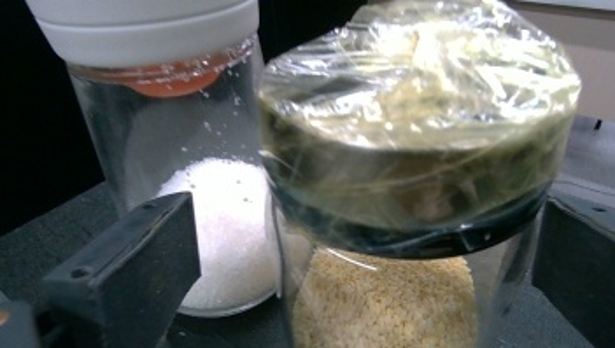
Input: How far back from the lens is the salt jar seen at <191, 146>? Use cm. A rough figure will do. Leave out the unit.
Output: 11
